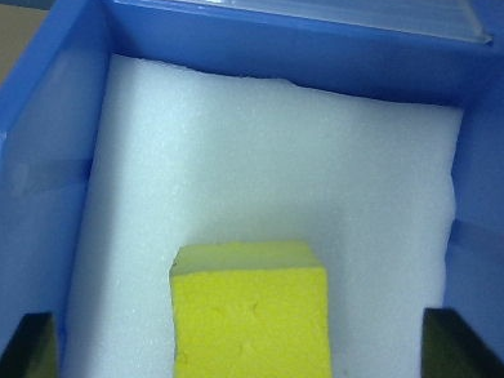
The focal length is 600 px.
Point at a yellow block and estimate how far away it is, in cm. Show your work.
Pixel: (249, 299)
Opposite edges: (176, 334), (326, 329)
Span in the image = sqrt((326 - 176)^2 + (334 - 329)^2) = 150 px
True span ≈ 5.4 cm
Depth = focal length * true span / span in the image = 600 * 5.4 / 150 = 21.6 cm
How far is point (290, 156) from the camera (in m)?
0.280
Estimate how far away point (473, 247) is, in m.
0.250
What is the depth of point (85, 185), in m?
0.284
